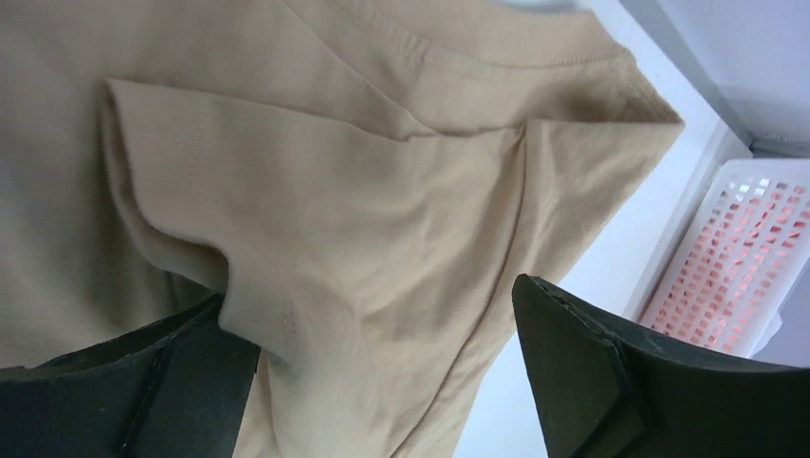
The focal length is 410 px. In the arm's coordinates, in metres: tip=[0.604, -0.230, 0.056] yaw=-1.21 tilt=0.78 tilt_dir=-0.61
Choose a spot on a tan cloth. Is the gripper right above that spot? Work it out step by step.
Tan cloth: at (382, 180)
Going straight down, the gripper lands at: (360, 255)
Offset right in the image: about 0.012 m
Offset up in the image: about 0.029 m
Image right, in the arm's axes = (cos(yaw), sin(yaw)) = (cos(-1.21), sin(-1.21)) = (0.353, -0.936)
Image up, in the arm's axes = (-sin(yaw), cos(yaw)) = (0.936, 0.353)
Move = offset right * image right + offset up * image up = 0.012 * (0.353, -0.936) + 0.029 * (0.936, 0.353) = (0.031, -0.001) m
Goal = tip + move = (0.604, -0.230) + (0.031, -0.001) = (0.635, -0.231) m
Length of the move = sqrt(0.031^2 + (-0.001)^2) = 0.031 m
Lined up (within 0.02 m)? 0.031 >= 0.02, so no
